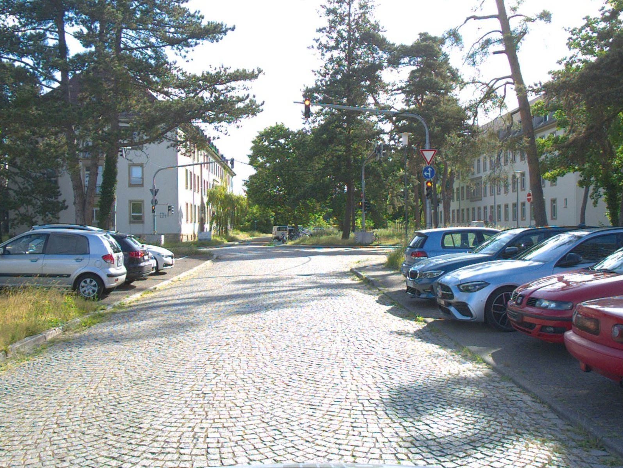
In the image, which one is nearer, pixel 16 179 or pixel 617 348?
pixel 617 348

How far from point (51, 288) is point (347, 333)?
5.81 metres

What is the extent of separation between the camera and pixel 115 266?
560 inches

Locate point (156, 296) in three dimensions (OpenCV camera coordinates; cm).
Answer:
(-377, 145, 1522)

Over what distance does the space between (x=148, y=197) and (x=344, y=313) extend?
53.9m

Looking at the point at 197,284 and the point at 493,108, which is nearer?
the point at 197,284

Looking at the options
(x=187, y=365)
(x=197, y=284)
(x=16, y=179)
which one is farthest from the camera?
(x=16, y=179)

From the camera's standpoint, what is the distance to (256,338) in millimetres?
8668

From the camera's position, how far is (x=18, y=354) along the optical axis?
322 inches

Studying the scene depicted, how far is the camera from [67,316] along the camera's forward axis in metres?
10.8

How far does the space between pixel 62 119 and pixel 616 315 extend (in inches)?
1080

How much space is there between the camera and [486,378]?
6699 millimetres

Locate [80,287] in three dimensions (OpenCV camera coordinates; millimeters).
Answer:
(-4564, 995, 12311)

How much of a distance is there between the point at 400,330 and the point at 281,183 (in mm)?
59982

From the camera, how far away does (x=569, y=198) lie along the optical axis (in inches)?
2585

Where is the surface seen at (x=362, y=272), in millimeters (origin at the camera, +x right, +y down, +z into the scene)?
(1705, 1206, 21093)

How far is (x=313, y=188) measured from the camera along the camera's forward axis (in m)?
56.8

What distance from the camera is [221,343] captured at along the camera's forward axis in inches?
328

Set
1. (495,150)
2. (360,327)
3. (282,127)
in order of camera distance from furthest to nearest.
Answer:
(282,127)
(495,150)
(360,327)

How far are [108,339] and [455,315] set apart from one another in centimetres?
527

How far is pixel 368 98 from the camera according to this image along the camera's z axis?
60.1 meters

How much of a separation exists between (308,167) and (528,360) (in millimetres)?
51469

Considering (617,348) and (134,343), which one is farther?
(134,343)
